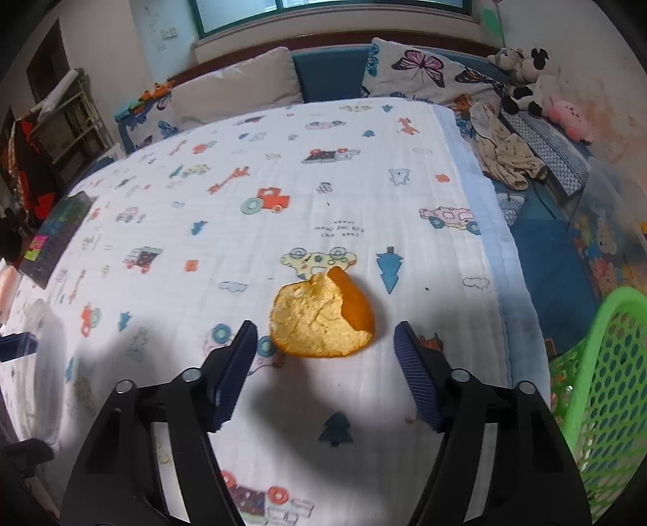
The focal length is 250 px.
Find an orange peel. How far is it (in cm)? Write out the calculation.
Position in the image: (322, 320)
Edges: (271, 339), (367, 300)
Span in pixels = sqrt((367 - 271)**2 + (339 - 300)**2) = 104 px
True span ~ 4.9 cm
Distance from the camera = focal length * true span / span in pixels = 250 * 4.9 / 104 = 11.8 cm
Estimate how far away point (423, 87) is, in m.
0.720
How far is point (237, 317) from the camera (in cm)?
14.4
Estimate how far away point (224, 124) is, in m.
0.371
